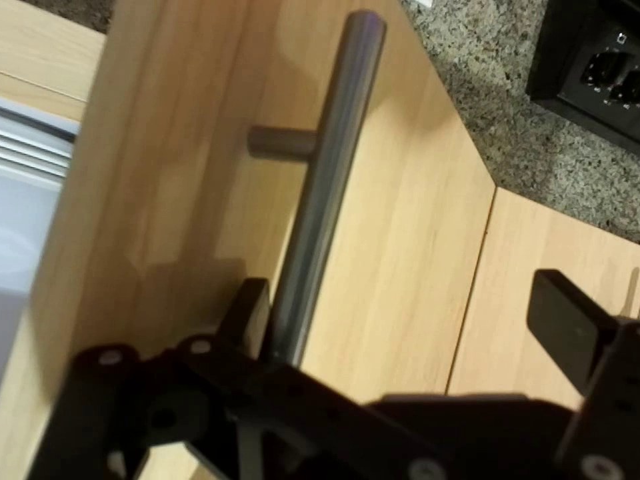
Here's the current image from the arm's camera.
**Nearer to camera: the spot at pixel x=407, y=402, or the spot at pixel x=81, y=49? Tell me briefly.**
The spot at pixel x=407, y=402, I think.

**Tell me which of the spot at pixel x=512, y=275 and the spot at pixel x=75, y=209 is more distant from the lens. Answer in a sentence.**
The spot at pixel x=512, y=275 sits farther back.

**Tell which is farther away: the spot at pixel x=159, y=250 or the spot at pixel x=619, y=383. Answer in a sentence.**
The farther one is the spot at pixel x=159, y=250.

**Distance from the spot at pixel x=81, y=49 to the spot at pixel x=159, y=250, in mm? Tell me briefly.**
~280 mm

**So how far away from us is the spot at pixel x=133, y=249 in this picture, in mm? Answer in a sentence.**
That's 115 mm.

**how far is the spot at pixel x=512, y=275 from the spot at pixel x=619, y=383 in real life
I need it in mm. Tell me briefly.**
396 mm

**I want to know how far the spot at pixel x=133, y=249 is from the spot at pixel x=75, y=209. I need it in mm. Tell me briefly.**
Around 16 mm.

